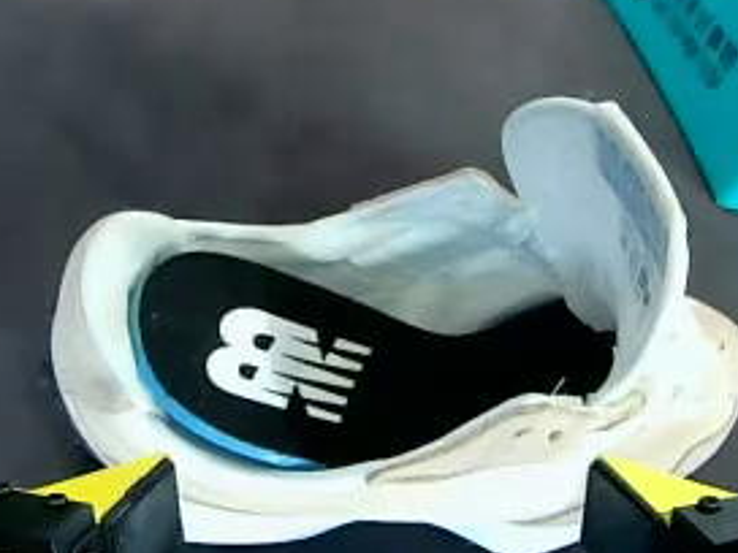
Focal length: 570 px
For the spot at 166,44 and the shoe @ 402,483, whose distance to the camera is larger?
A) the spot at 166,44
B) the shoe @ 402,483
A)
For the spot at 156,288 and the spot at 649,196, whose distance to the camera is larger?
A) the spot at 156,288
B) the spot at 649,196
A)
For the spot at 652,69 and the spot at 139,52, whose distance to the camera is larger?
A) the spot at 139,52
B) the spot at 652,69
B)
